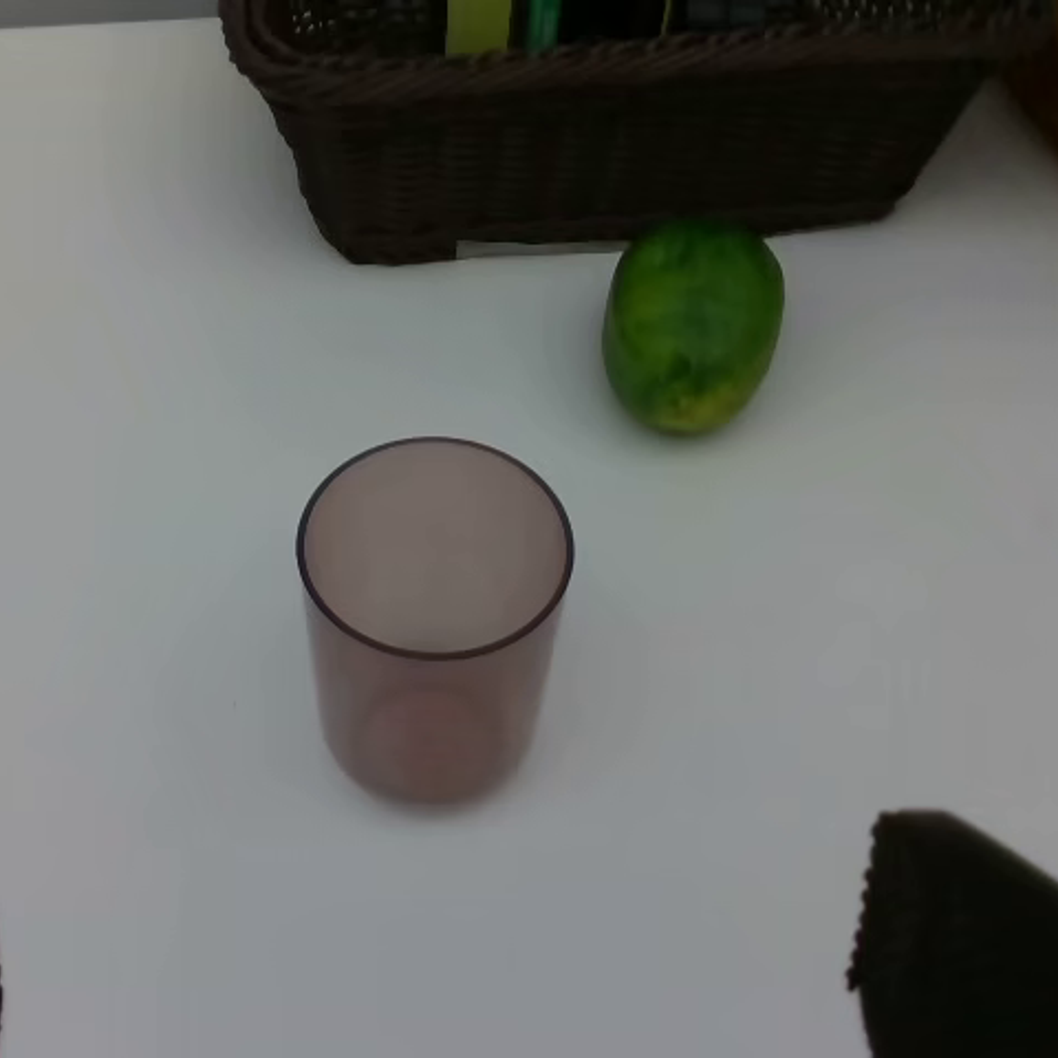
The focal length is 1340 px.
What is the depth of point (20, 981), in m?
0.374
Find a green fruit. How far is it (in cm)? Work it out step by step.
Location: (693, 320)
Endpoints: (670, 429), (711, 224)
Apparent size = sqrt((711 - 670)**2 + (429 - 224)**2) = 209 px
True size ~ 7.2 cm
Depth = focal length * true size / apparent size = 1340 * 7.2 / 209 = 46.2 cm
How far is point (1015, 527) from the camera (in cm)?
46.4
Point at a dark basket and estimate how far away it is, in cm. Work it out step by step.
Location: (805, 122)
Endpoints: (283, 132), (944, 132)
Apparent size = 944 - 283 = 661 px
True size ~ 24.8 cm
Depth = focal length * true size / apparent size = 1340 * 24.8 / 661 = 50.3 cm
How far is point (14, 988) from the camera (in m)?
0.373
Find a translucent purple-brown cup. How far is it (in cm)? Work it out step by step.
Location: (433, 538)
Endpoints: (435, 439), (435, 801)
Apparent size = 801 - 439 = 362 px
True size ~ 10.6 cm
Depth = focal length * true size / apparent size = 1340 * 10.6 / 362 = 39.2 cm
